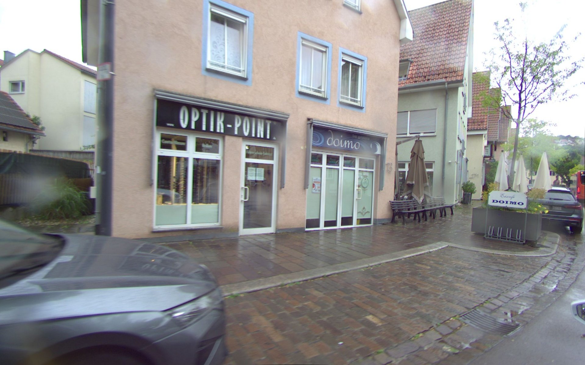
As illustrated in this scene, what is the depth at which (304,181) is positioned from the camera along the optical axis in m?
8.21

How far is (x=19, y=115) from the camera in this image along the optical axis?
21.6m

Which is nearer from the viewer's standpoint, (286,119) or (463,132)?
(286,119)

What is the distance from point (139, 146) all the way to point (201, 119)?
136 centimetres

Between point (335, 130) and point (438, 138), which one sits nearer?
point (335, 130)

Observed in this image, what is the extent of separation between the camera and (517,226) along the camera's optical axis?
7999 mm

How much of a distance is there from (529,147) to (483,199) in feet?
52.6

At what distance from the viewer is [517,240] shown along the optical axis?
7686 mm

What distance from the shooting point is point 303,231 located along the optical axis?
26.9ft

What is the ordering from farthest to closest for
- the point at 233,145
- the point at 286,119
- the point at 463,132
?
1. the point at 463,132
2. the point at 286,119
3. the point at 233,145

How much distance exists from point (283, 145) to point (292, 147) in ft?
1.17

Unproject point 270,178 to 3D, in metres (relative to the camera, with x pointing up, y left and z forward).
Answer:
(0.16, 0.61, 7.65)

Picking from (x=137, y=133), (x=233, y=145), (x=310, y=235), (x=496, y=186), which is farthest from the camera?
(x=496, y=186)

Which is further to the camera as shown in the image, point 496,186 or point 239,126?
point 496,186

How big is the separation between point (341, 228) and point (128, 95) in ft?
21.4

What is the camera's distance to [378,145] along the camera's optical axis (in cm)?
996

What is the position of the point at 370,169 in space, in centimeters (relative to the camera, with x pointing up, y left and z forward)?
(50, -254, 1011)

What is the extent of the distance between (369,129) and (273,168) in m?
3.58

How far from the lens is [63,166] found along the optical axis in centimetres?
1146

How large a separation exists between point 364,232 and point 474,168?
2101 centimetres

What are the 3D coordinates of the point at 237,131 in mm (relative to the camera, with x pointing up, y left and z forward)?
(1188, 1330, 6998)

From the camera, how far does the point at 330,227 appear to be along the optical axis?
897 cm

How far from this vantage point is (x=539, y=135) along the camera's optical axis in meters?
20.0
